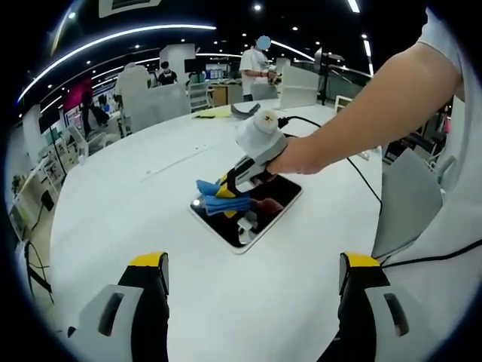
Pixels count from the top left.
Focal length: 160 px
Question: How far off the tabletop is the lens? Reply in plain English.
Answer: The camera is 25.2 cm above the tabletop.

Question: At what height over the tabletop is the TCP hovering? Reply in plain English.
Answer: To bring its tips level with the tabletop, the hand must descend 13.4 cm.

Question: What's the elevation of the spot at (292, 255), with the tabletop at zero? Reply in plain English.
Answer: Measured up from the tabletop, the spot at (292, 255) is at 0.0 cm.

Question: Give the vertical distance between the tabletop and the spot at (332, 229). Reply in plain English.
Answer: The spot at (332, 229) is 0.0 cm above the tabletop.

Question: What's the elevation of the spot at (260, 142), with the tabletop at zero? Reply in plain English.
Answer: The spot at (260, 142) is 15.2 cm above the tabletop.

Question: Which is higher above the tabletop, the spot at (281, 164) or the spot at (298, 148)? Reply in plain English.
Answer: The one that's higher is the spot at (298, 148).

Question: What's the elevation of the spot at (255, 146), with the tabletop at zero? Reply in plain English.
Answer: The spot at (255, 146) is 14.5 cm above the tabletop.

